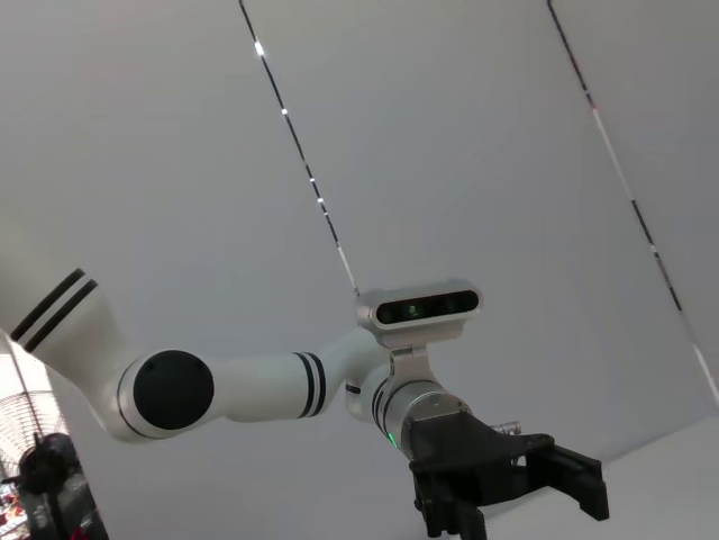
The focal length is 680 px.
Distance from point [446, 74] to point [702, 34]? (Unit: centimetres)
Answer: I get 34.2 centimetres.
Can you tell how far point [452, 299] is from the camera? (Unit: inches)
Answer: Its depth is about 22.3 inches.
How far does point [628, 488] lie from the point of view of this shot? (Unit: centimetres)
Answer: It's 81.3 centimetres away.
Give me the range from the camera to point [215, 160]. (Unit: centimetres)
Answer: Around 93.3 centimetres.
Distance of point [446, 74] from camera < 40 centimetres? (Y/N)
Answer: N
